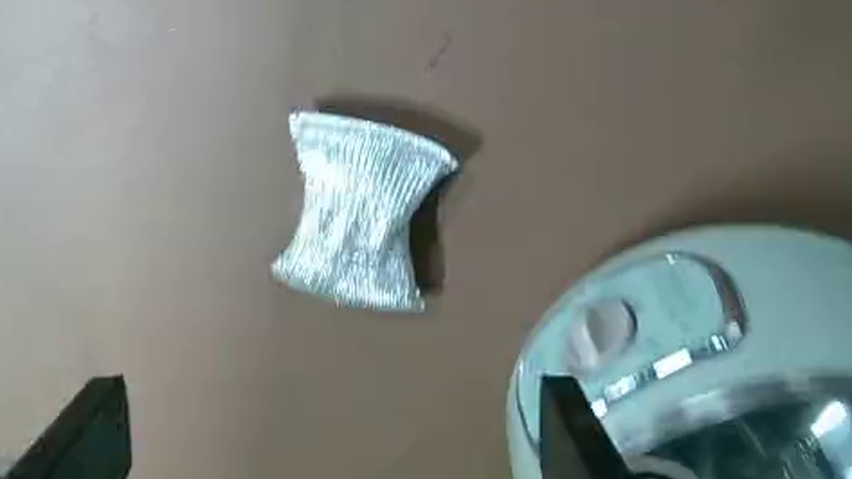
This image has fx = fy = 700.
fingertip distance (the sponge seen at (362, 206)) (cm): 24.0
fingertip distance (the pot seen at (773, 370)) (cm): 20.4
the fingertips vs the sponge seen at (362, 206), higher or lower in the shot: lower
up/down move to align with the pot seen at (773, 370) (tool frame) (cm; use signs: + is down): 5.0
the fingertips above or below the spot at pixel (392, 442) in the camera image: above
